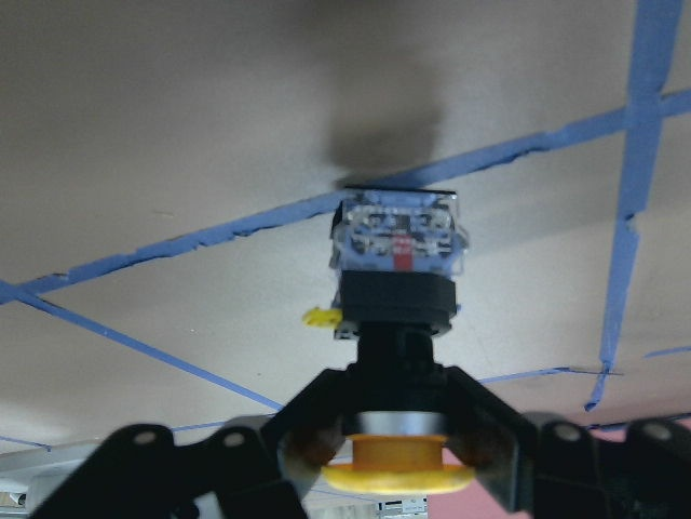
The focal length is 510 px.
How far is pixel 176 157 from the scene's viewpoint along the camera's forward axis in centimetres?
14.5

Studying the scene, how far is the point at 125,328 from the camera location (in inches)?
9.68

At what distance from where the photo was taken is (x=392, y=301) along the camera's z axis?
0.425 feet

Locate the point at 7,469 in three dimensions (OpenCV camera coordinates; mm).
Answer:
(-333, 203, 480)

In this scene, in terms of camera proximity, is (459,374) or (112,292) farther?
(112,292)

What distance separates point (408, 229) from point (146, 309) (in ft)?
0.48

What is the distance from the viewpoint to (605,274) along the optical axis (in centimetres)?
22.4

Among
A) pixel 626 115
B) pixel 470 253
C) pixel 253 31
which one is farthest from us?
pixel 470 253

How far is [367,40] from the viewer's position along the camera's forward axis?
115 millimetres

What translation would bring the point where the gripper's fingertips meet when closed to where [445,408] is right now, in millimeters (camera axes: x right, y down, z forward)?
(11, -1, -32)

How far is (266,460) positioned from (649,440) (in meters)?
0.08

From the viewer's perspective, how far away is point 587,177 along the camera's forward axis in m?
0.16

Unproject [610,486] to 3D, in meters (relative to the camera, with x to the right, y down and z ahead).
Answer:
(0.050, 0.045, 0.098)

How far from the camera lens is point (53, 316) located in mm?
229

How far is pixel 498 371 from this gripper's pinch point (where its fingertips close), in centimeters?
20.6

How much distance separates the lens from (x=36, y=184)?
0.15 metres

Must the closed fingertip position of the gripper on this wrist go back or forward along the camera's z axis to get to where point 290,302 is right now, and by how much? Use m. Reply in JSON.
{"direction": "forward", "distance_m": 0.072}

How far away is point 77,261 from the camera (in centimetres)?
19.0

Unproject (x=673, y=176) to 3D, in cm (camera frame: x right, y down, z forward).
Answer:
(10.4, -2.6, 16.5)

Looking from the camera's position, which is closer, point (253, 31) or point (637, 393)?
point (253, 31)

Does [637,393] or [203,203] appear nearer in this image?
[203,203]

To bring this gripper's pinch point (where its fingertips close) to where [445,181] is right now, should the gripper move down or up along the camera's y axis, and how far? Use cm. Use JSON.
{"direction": "up", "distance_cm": 6.3}

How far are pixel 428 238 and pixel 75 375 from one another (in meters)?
0.26

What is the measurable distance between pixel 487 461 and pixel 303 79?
0.10 m

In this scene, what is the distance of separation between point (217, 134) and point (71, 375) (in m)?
0.23

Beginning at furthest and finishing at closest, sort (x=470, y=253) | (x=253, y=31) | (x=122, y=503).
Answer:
(x=470, y=253), (x=253, y=31), (x=122, y=503)

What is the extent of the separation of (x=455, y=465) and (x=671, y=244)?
0.14 meters
